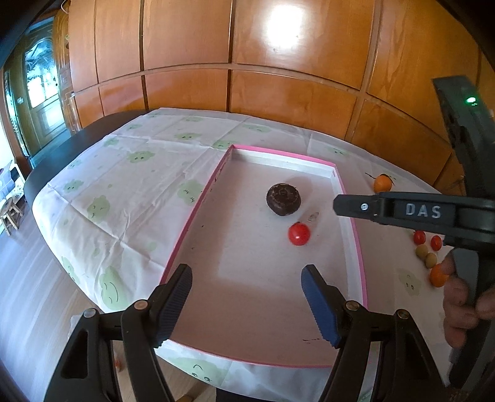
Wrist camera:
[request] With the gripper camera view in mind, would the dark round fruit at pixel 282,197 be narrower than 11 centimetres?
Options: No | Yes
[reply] Yes
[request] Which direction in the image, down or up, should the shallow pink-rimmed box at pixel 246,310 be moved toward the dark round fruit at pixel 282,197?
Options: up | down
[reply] up
